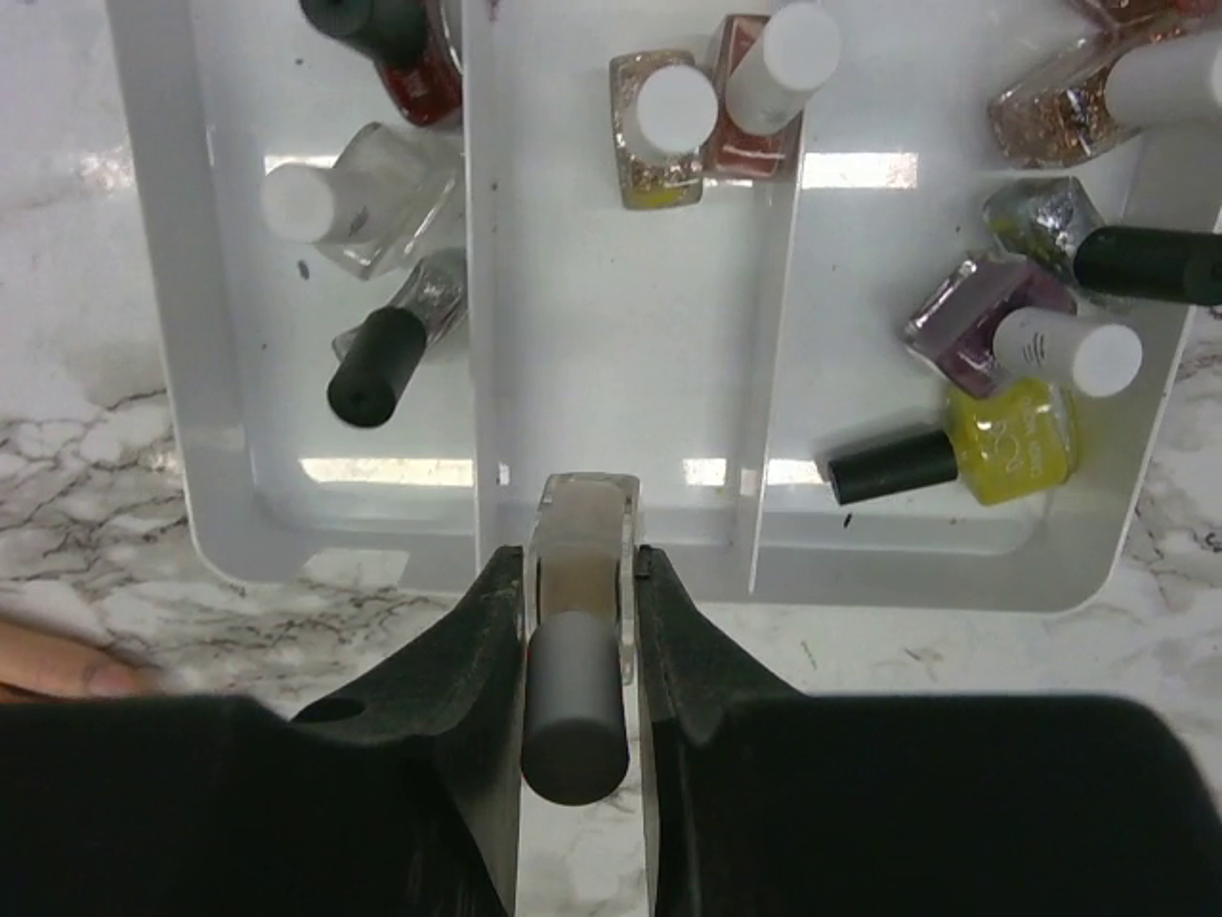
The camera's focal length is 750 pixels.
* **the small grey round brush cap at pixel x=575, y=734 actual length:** 3.0 centimeters.
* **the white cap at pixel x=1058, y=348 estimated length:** 3.2 centimeters.
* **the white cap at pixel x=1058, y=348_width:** 1.6 centimeters.
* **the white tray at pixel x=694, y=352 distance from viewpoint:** 22.7 centimeters.
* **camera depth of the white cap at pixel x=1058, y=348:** 16.1 centimeters.
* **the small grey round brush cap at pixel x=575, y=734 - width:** 1.4 centimeters.
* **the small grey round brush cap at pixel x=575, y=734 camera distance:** 10.0 centimeters.
